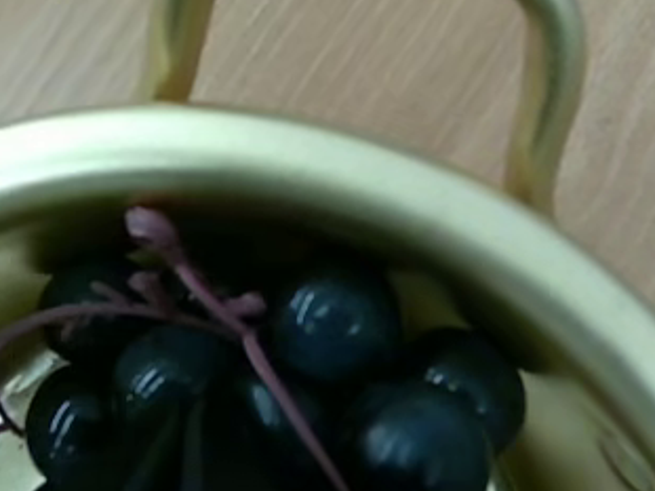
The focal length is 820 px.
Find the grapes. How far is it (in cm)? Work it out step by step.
Pixel: (342, 336)
Opposite edges: (271, 343), (397, 301)
Apparent size = √((397 − 271)² + (343 − 301)²) = 133 px
Real size ≈ 1.8 cm
Distance = focal length × real size / apparent size = 820 × 1.8 / 133 = 11.1 cm
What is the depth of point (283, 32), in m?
0.18
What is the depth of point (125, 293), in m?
0.12
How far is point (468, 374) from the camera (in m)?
0.11
